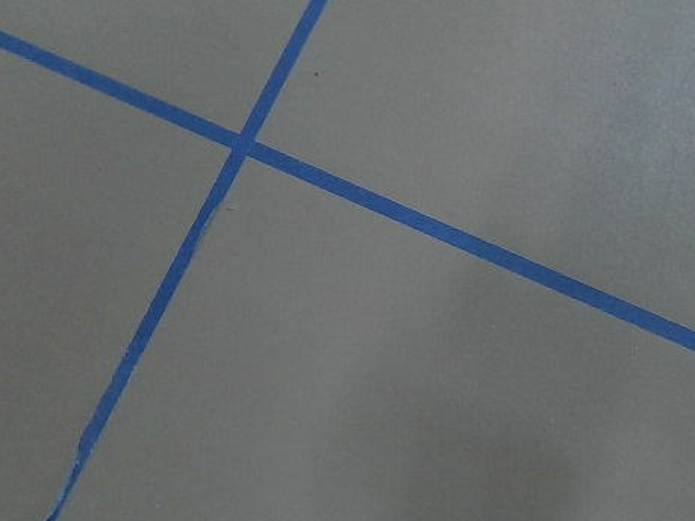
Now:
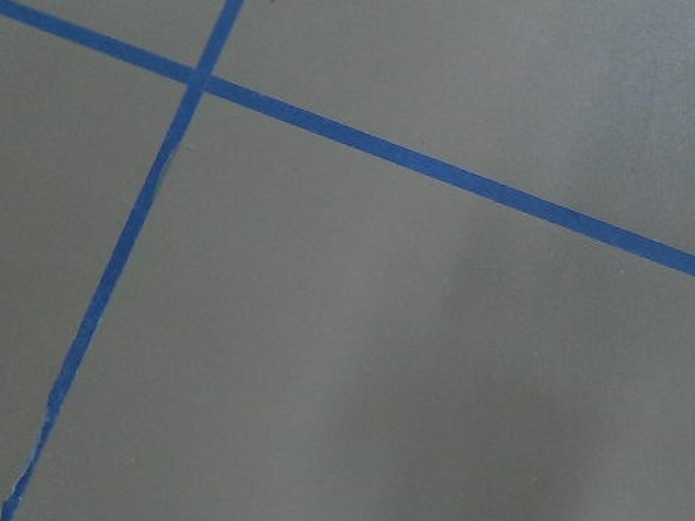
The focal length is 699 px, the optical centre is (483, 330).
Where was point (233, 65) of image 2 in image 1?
[276, 133]
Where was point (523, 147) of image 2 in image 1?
[547, 225]
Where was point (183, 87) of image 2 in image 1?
[228, 151]
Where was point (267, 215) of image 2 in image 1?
[301, 276]
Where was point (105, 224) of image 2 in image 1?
[145, 277]
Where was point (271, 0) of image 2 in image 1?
[316, 74]
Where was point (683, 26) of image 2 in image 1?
out of view
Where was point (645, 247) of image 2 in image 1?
[659, 325]
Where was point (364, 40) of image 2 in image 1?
[401, 116]
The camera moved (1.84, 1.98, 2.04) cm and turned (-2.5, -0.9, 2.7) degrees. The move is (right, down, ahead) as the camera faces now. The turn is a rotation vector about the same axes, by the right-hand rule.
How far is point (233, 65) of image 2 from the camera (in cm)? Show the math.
Match in image 1: (276, 133)
Lens distortion: small
Corrected for the turn = (276, 133) rotated by (2.5, 0.9, -2.7) degrees = (275, 111)
Parallax in y = 111 - 65 = 46 px
Pixels from centre = 111 - 330 = -219 px
Depth = (focal length · move down - pixels from centre · move ahead) / parallax = (699 · 1.98 - (-219) · 2.04) / 46 = (1384.02 - (-446.76)) / 46 = 1830.78 / 46 = 39.8 cm
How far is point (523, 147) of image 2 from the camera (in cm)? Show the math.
Match in image 1: (547, 225)
Lens distortion: small
Corrected for the turn = (547, 225) rotated by (2.5, 0.9, -2.7) degrees = (553, 190)
Parallax in y = 190 - 147 = 43 px
Pixels from centre = 190 - 330 = -140 px
Depth = (focal length · move down - pixels from centre · move ahead) / parallax = (699 · 1.98 - (-140) · 2.04) / 43 = (1384.02 - (-285.6)) / 43 = 1669.62 / 43 = 38.8 cm
